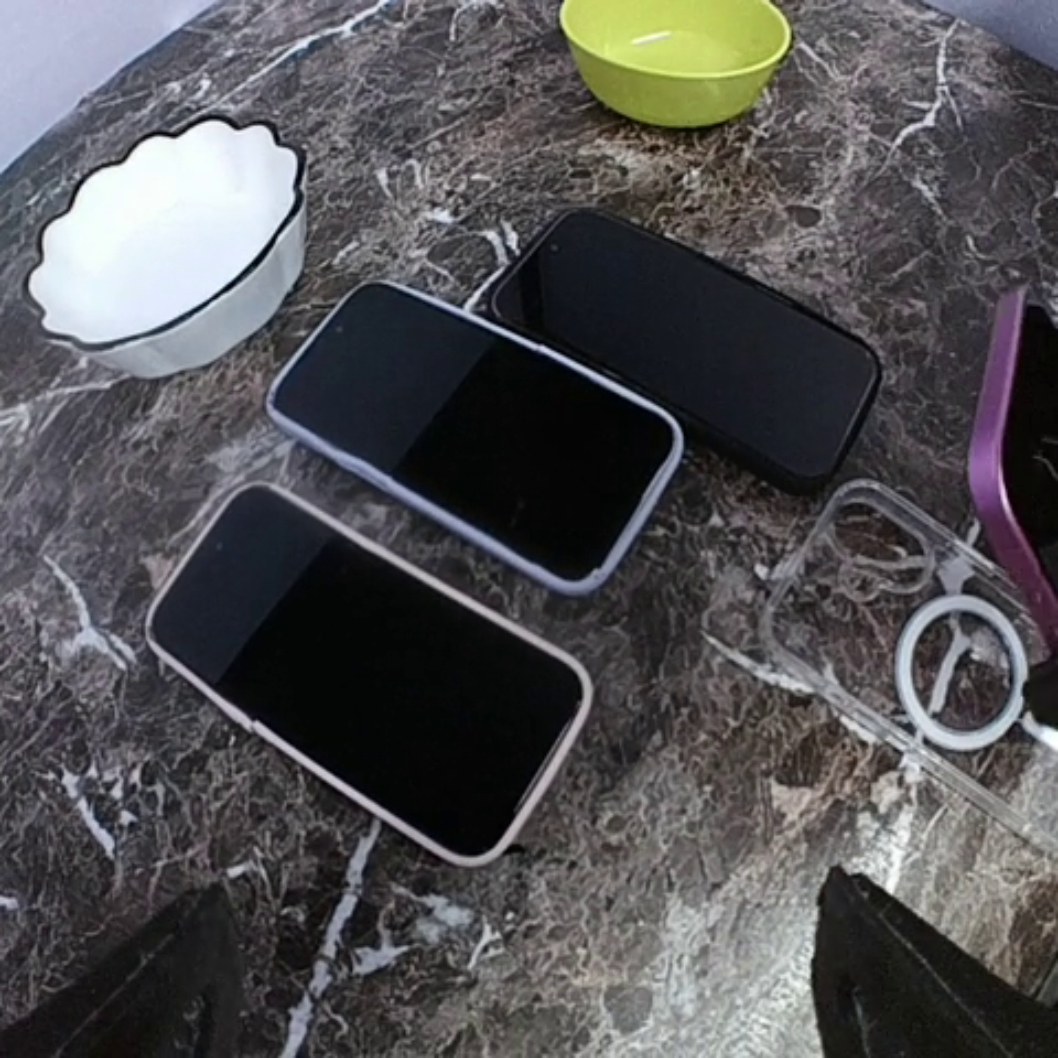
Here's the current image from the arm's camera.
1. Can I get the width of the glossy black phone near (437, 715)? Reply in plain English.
I'd estimate 7.5 centimeters.
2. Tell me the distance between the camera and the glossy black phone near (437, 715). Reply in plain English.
23.3 centimeters, roughly.
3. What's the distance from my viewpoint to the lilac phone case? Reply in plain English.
Roughly 11.4 centimeters from the viewpoint.
